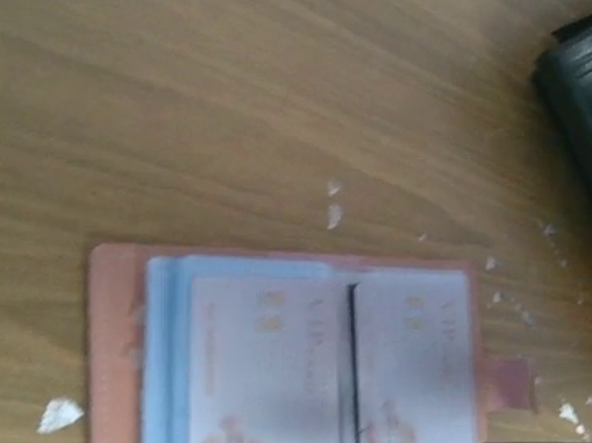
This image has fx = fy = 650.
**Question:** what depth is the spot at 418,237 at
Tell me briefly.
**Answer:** The distance from the camera to the spot at 418,237 is 10.2 inches.

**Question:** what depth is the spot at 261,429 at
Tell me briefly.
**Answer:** The distance from the camera to the spot at 261,429 is 7.7 inches.

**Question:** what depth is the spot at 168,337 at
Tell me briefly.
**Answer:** The distance from the camera to the spot at 168,337 is 7.3 inches.

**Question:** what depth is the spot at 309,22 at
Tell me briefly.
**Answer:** The distance from the camera to the spot at 309,22 is 9.7 inches.

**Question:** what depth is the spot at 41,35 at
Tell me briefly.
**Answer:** The distance from the camera to the spot at 41,35 is 7.6 inches.

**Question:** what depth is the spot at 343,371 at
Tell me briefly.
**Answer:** The distance from the camera to the spot at 343,371 is 8.7 inches.

